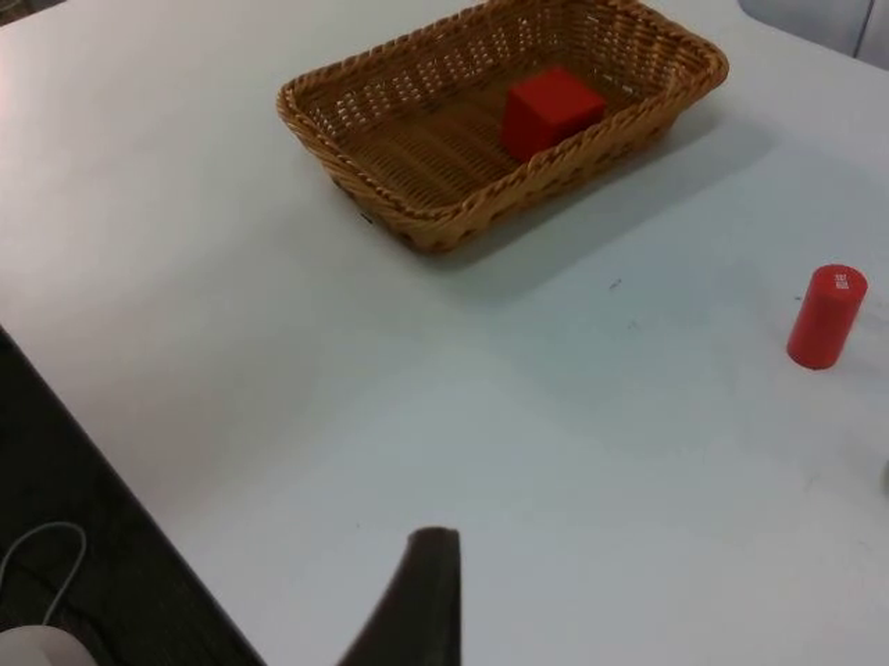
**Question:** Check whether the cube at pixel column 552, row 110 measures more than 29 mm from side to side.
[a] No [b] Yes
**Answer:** [b] Yes

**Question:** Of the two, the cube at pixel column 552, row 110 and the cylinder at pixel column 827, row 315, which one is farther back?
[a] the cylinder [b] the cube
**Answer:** [b] the cube

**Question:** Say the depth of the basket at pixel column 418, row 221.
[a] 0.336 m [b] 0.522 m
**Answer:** [b] 0.522 m

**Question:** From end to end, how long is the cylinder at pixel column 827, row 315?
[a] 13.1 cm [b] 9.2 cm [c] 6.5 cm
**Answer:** [c] 6.5 cm

